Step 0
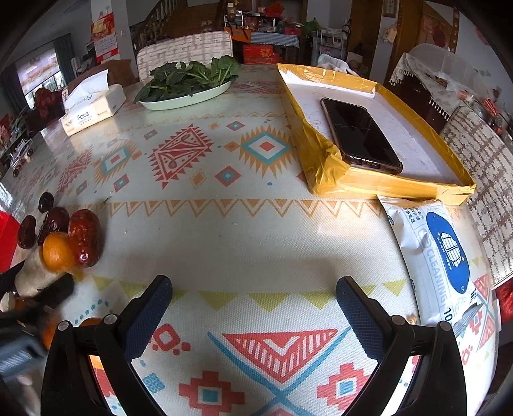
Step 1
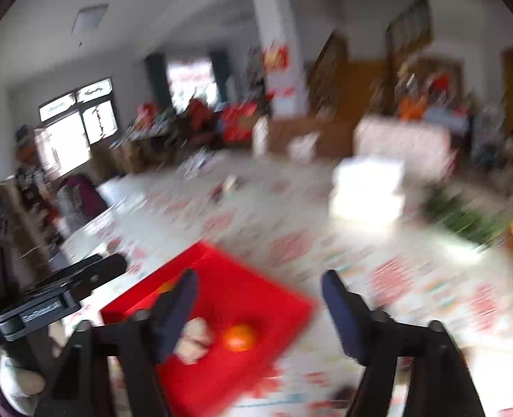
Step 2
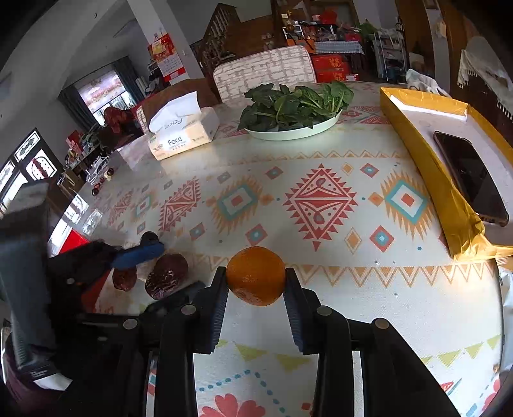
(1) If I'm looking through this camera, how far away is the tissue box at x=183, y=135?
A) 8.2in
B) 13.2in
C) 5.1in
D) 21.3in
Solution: B) 13.2in
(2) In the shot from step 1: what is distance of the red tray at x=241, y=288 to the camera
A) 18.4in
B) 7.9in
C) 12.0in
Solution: C) 12.0in
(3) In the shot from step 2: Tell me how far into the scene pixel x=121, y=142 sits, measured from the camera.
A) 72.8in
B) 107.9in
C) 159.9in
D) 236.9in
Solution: B) 107.9in
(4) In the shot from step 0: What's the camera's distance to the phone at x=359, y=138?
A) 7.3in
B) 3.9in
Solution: A) 7.3in
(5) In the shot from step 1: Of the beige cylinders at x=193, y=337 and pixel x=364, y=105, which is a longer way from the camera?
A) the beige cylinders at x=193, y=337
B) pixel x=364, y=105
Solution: B) pixel x=364, y=105
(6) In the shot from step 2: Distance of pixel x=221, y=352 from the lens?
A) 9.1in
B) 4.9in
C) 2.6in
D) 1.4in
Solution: B) 4.9in
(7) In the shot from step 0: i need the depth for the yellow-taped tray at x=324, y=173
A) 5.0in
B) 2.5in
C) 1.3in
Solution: A) 5.0in
